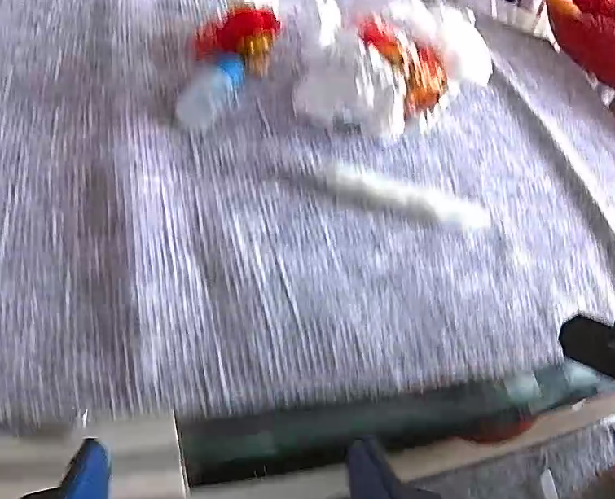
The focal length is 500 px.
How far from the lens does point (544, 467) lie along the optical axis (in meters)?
0.63

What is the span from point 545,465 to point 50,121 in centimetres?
74.1

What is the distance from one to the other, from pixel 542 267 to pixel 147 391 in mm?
210

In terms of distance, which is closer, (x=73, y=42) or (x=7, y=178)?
(x=7, y=178)

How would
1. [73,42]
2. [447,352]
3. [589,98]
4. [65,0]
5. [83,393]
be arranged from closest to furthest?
[83,393] → [447,352] → [73,42] → [65,0] → [589,98]

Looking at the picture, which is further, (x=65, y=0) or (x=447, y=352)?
(x=65, y=0)

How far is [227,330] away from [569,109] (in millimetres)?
420

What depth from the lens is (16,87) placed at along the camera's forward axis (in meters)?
0.21

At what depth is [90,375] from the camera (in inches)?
5.50

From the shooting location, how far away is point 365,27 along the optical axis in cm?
23.8

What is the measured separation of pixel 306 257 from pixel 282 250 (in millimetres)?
10

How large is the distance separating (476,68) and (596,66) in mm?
402

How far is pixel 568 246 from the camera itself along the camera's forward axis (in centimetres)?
27.5

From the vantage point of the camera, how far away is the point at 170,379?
5.83 inches

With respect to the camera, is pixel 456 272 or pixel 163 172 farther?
pixel 456 272

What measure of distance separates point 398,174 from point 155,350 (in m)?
0.16

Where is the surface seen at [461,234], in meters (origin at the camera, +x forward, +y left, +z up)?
(0.241, -0.076, 0.009)

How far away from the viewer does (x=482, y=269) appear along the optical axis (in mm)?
231

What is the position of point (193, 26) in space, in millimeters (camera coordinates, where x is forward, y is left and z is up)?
(291, 67, 143)

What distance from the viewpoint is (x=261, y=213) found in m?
0.21

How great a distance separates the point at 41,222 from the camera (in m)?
0.17

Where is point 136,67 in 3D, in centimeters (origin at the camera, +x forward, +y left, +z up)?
(24.4, 8.7, 10.0)

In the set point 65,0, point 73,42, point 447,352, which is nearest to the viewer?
point 447,352
